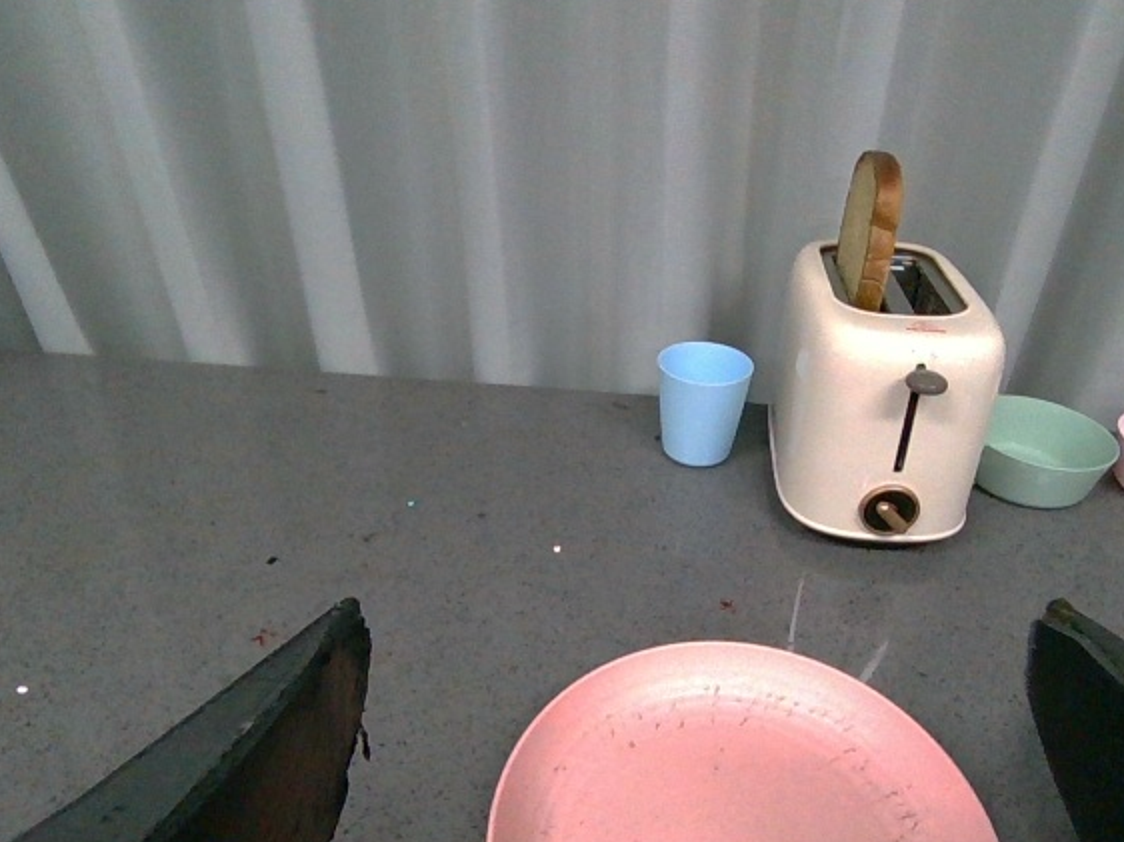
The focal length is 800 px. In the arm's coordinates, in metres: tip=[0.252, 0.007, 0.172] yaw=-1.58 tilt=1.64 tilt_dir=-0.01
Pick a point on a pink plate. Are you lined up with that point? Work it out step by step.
Pink plate: pixel (745, 803)
Where the gripper would land if it went straight down: below the picture
Gap right in the picture ≈ 0.059 m
Gap up in the picture ≈ 0.199 m
Picture right, in the arm's axes = (cos(yaw), sin(yaw)) = (cos(-1.58), sin(-1.58)) = (-0.009, -1.000)
Picture up, in the arm's axes = (-sin(yaw), cos(yaw)) = (1.000, -0.009)
Move = gap right × picture right + gap up × picture up = 0.059 × (-0.009, -1.000) + 0.199 × (1.000, -0.009) = (0.198, -0.061) m
New position = tip + move = (0.252, 0.007) + (0.198, -0.061) = (0.450, -0.054) m
Distance to move = √(0.198² + (-0.061)²) = 0.207 m
Lined up (within 0.02 m)? 0.207 ≥ 0.02, so no
